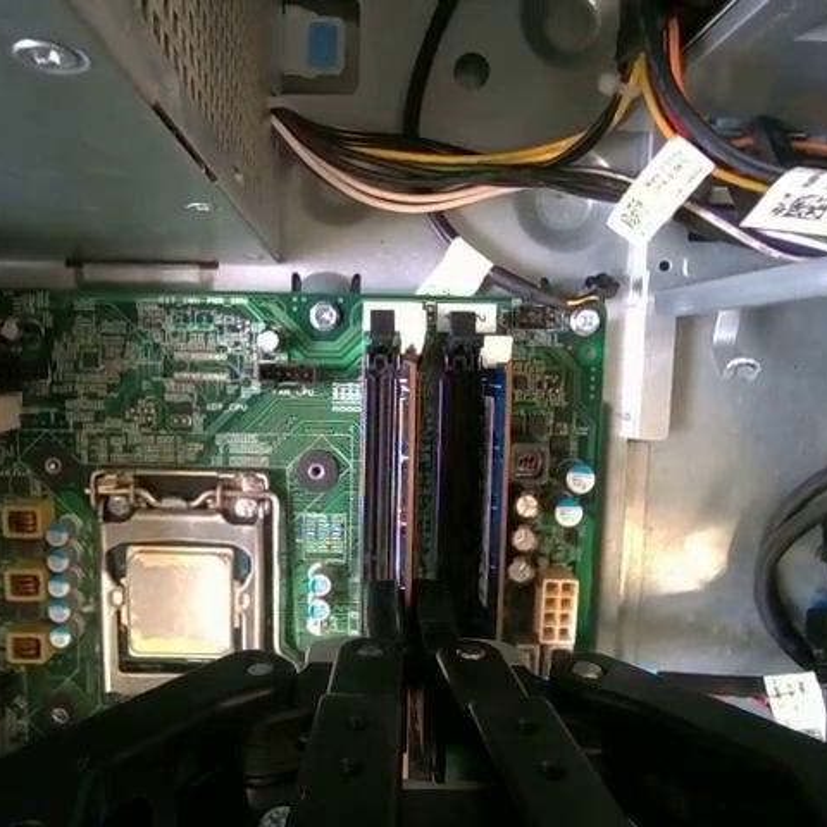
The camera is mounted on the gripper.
[INFO] Euclidean distance the silver processor socket at pixel (x=190, y=538) to the silver square processor at pixel (x=178, y=584): 0.014m
[INFO] width of the silver square processor at pixel (x=178, y=584): 0.030m
